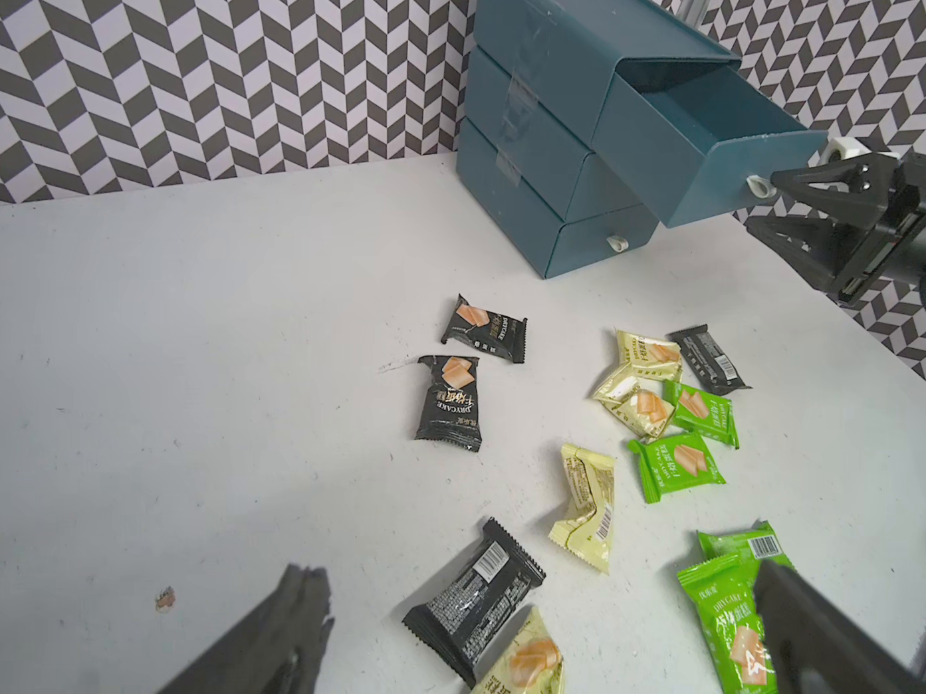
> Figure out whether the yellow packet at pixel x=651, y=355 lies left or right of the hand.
Right.
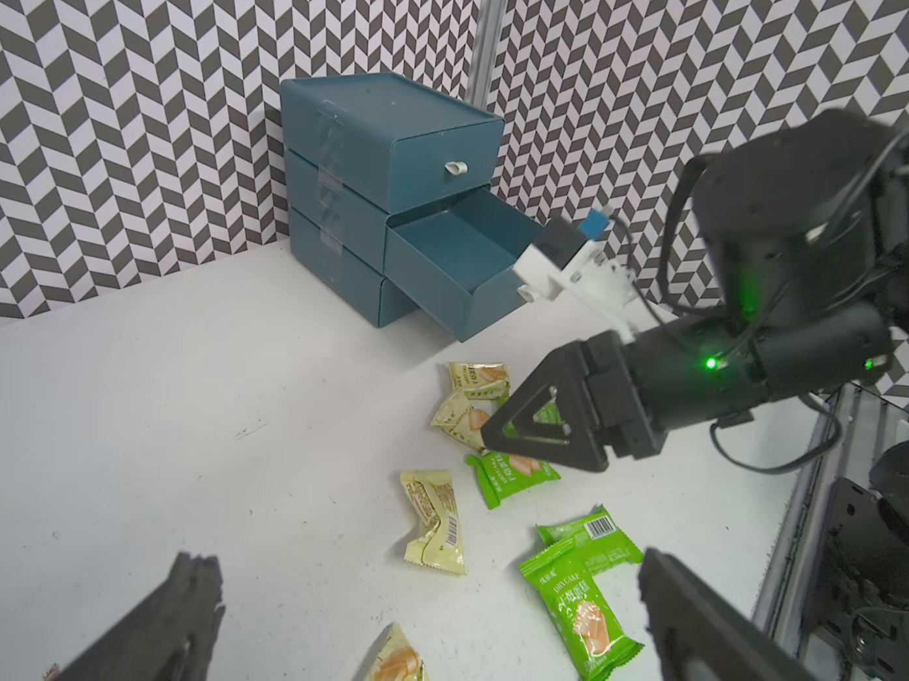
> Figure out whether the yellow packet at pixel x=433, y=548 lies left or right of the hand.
Right.
